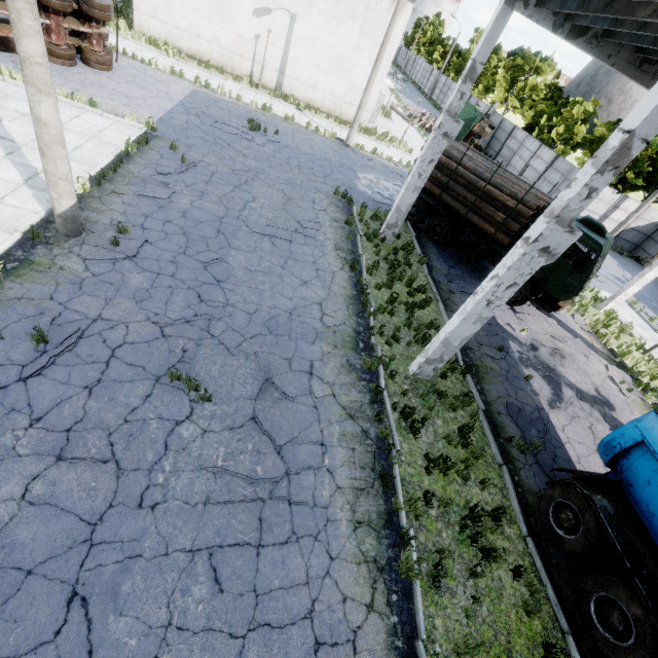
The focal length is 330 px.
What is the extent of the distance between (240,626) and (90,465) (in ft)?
10.7

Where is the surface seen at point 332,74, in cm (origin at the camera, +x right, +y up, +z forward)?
(25, 1785, 2308)

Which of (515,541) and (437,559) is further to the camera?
(515,541)

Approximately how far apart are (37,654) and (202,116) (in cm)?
1895

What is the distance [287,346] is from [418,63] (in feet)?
267

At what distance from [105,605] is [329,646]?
3.10 metres

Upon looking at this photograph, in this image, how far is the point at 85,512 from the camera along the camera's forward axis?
15.7 feet

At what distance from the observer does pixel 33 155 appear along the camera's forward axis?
973cm

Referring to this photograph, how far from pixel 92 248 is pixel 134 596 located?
748cm

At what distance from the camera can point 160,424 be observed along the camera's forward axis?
5.96 metres

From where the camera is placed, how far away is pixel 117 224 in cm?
859

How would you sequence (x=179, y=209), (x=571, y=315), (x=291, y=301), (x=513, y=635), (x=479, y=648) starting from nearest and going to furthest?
(x=479, y=648) → (x=513, y=635) → (x=291, y=301) → (x=179, y=209) → (x=571, y=315)

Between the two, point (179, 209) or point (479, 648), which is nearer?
point (479, 648)

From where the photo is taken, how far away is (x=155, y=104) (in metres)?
15.3

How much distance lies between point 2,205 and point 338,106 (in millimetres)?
22958

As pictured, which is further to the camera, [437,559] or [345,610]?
[437,559]

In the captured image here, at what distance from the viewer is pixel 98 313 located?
7.01 m

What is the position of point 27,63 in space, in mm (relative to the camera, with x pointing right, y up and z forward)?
(-5252, 4626, 5727)

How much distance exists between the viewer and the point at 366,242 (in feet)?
44.1

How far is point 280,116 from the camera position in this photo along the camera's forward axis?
67.6ft

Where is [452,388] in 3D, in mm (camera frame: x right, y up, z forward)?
(3519, -1679, 9344)

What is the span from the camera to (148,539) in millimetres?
4828

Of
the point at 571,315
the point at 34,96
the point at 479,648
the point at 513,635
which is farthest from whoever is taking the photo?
the point at 571,315
